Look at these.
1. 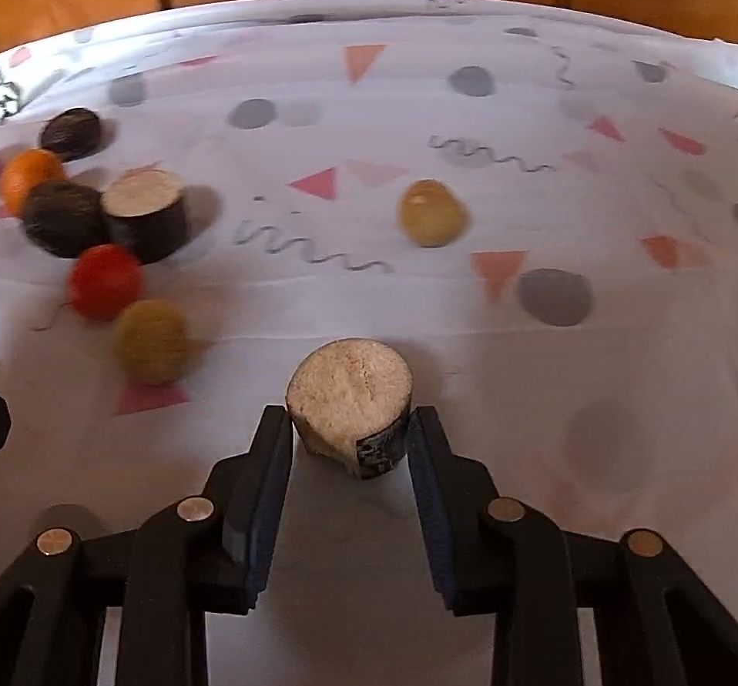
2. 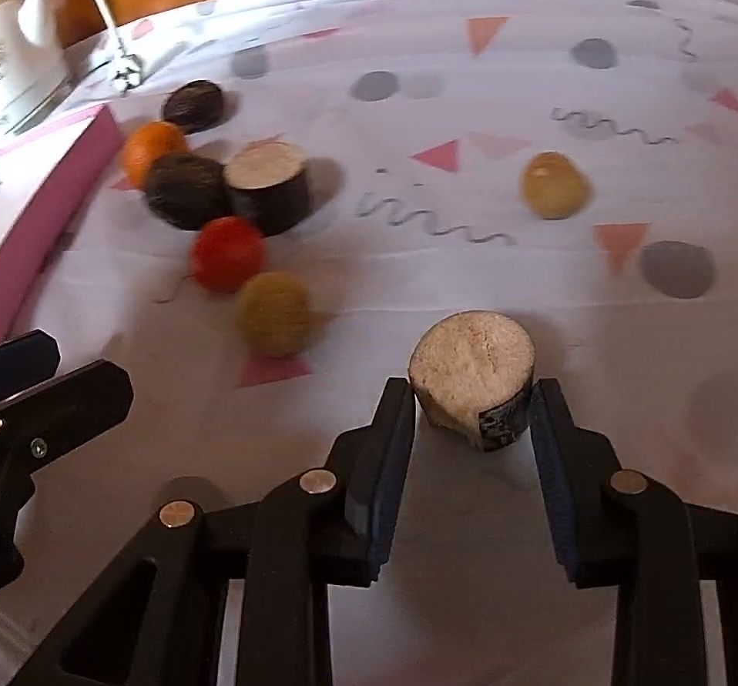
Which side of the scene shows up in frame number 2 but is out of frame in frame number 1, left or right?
Left.
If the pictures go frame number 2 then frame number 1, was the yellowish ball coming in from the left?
No.
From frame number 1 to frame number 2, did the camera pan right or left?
Left.
